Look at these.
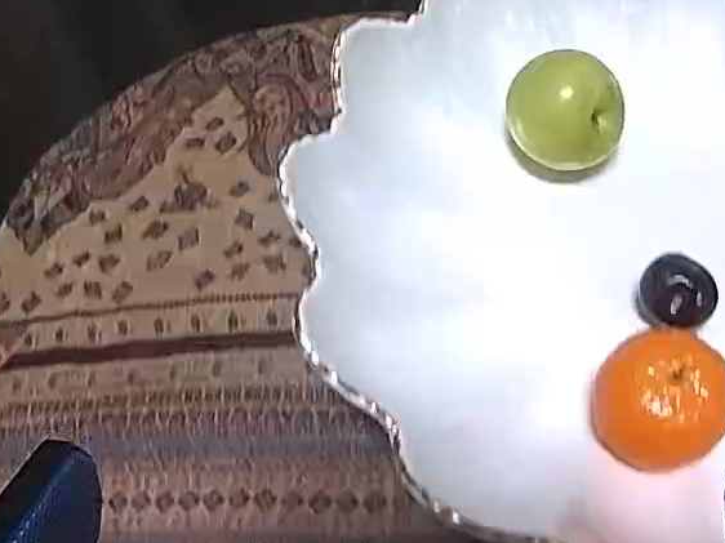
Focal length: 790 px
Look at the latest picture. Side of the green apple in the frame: right.
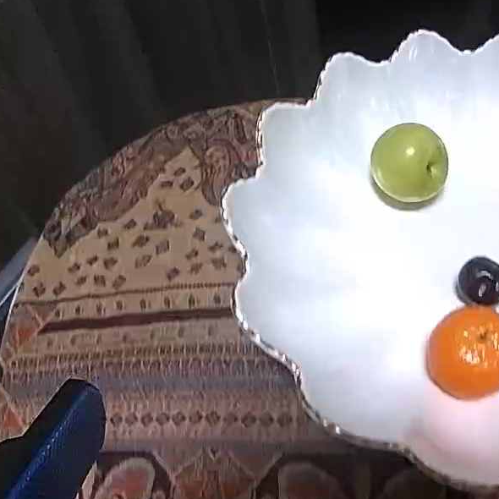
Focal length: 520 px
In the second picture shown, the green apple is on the right.
